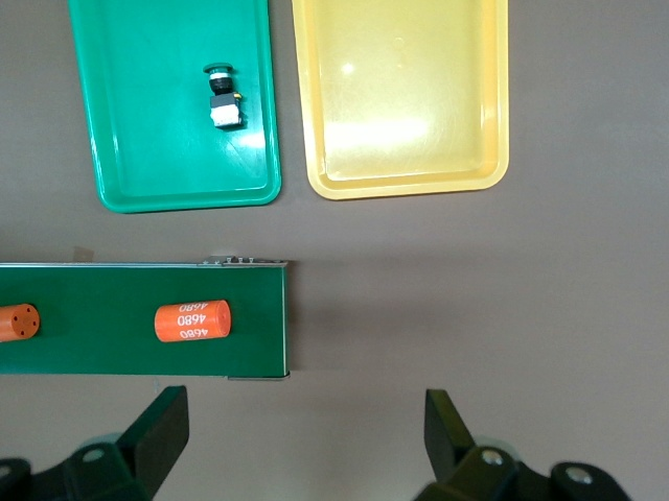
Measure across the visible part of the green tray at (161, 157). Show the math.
Physical size ≈ 25.3 cm
Edges: (85, 108), (273, 94)
Apparent size = √((273 − 85)² + (108 − 94)²) = 189 px
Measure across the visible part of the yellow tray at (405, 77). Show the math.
Physical size ≈ 26.6 cm
Edges: (301, 99), (507, 99)
Apparent size = 507 − 301 = 206 px
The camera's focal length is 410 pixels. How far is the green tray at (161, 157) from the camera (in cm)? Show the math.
Distance from the camera = focal length × physical size / apparent size = 410 × 25.3 / 189 = 54.9 cm
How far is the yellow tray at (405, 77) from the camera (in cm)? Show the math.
Distance from the camera = focal length × physical size / apparent size = 410 × 26.6 / 206 = 52.9 cm
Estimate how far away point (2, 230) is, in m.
0.584
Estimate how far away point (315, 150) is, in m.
0.541
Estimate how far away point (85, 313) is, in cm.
52.8
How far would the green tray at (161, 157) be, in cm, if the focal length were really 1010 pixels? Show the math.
Distance from the camera = focal length × physical size / apparent size = 1010 × 25.3 / 189 = 135.2 cm
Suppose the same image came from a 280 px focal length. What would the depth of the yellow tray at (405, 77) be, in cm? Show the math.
Distance from the camera = focal length × physical size / apparent size = 280 × 26.6 / 206 = 36.2 cm
